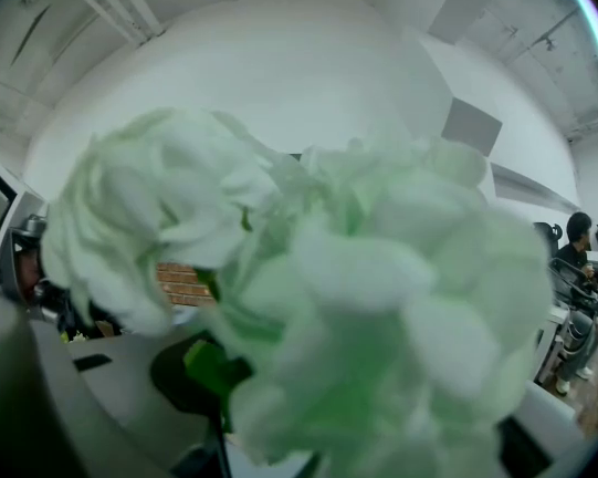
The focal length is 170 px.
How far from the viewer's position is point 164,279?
2.359 ft

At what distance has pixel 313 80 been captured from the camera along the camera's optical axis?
1.885ft

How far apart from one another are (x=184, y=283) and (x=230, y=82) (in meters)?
1.02

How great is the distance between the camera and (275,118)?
578mm

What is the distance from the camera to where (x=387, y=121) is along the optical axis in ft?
1.94

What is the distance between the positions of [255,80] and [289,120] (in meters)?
0.29

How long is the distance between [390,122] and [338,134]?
260mm

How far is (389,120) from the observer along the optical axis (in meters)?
0.59

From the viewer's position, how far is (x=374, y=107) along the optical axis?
0.59 metres

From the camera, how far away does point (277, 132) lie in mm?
582

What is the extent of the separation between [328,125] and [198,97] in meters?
0.63

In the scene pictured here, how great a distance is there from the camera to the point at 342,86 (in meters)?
0.58

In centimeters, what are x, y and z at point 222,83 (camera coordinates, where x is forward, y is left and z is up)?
(55.8, 34.5, 73.5)

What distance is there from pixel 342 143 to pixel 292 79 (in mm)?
393

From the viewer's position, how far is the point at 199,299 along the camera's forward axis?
72.9 centimetres

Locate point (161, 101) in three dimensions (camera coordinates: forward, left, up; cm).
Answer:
(54.5, 70.6, 72.6)

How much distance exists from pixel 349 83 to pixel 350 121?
8.83 inches

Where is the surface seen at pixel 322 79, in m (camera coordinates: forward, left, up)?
(0.576, -0.121, 0.718)
